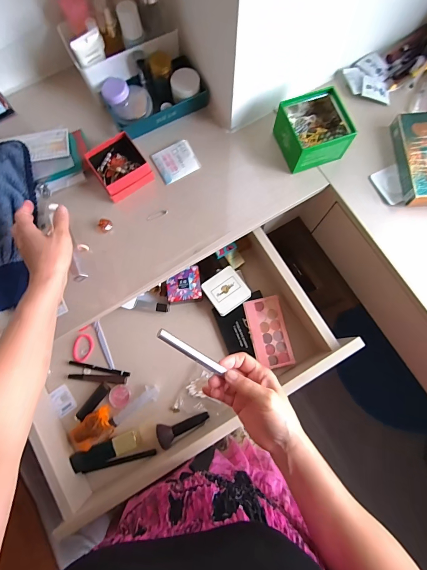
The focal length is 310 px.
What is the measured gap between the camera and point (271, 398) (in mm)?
342

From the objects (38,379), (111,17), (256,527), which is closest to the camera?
(256,527)

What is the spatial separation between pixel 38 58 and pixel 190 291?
539 millimetres

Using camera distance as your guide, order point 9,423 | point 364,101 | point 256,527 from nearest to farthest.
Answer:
point 256,527, point 9,423, point 364,101

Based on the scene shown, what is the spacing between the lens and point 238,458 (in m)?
0.512

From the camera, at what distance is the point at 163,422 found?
596mm

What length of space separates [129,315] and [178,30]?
54.4 centimetres

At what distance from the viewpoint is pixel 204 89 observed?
0.581m

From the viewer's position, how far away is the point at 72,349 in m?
0.635

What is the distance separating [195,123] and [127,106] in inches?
5.24

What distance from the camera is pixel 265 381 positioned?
37.8 cm

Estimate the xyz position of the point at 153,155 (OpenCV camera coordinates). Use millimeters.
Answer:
(-116, -248, 586)

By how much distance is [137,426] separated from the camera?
0.594 m

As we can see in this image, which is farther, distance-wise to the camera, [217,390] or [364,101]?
[364,101]

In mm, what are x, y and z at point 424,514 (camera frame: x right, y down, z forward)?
(859, 932, 1242)

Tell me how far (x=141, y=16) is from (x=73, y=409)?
74.2cm

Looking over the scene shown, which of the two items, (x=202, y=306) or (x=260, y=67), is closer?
(x=202, y=306)

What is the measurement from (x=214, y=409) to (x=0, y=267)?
1.526 ft

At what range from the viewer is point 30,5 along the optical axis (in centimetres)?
52.8

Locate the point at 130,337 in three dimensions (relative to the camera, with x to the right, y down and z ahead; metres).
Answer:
(-0.173, 0.108, 0.634)

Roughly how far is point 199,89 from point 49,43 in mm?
302

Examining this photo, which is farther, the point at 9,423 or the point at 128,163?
the point at 128,163

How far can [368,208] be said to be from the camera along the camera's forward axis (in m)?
0.571
